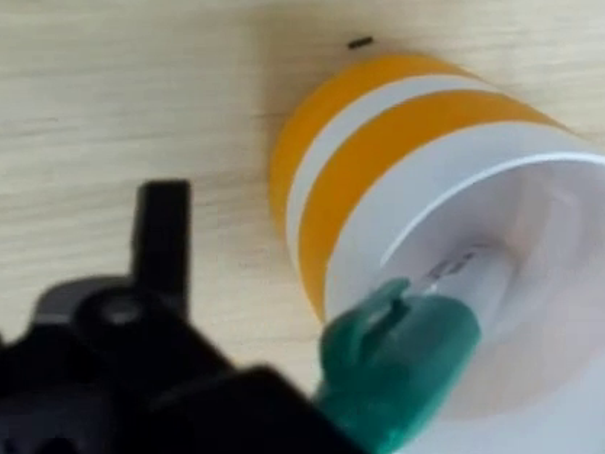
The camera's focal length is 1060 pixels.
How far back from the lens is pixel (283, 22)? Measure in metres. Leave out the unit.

0.255

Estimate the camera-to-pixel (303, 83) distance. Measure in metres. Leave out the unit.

0.263

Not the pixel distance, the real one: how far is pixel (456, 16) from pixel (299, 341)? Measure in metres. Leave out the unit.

0.096

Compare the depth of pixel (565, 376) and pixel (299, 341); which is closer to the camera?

pixel (565, 376)

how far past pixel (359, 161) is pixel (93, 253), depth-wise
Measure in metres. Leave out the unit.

0.043

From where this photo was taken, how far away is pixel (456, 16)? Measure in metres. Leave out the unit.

0.266

